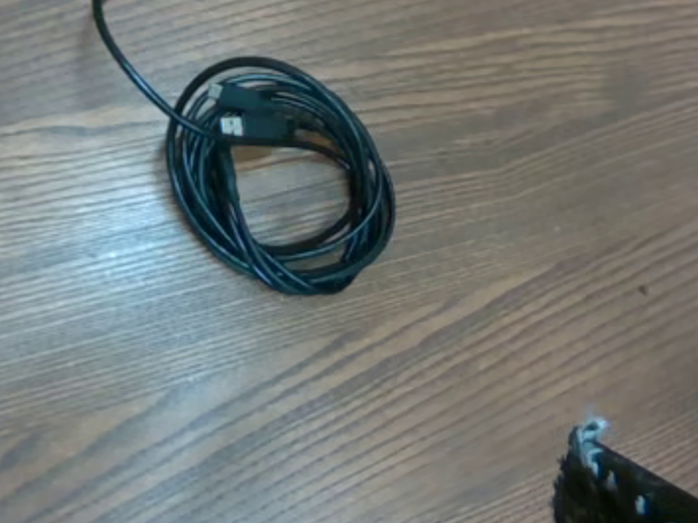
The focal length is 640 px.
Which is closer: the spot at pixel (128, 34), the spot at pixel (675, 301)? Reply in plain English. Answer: The spot at pixel (128, 34) sits closer.
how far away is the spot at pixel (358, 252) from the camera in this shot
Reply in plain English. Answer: Approximately 15.0 inches.
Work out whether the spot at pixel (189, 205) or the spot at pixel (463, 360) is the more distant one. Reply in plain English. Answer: The spot at pixel (463, 360) is further.
